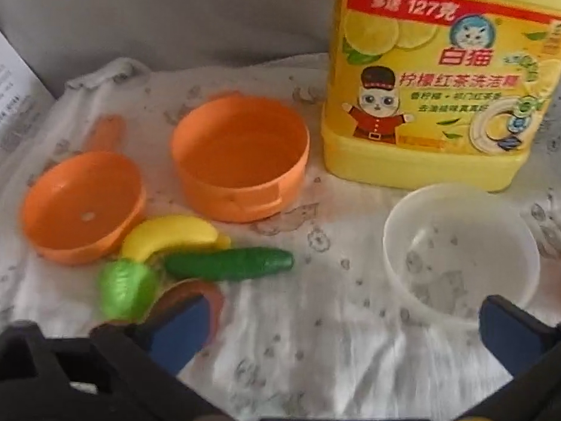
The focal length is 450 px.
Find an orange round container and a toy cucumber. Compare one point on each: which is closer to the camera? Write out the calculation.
Orange round container: at (239, 157), depth ≈ 31.0 cm
Toy cucumber: at (228, 264), depth ≈ 24.9 cm
Depths: 24.9 < 31.0
Closer to the camera: toy cucumber
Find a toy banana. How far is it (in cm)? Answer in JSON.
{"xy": [174, 238], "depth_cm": 24.9}
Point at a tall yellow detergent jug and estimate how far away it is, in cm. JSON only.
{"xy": [458, 45], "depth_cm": 23.2}
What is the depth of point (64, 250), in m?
0.247
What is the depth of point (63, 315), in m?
0.225
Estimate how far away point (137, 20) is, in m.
0.381
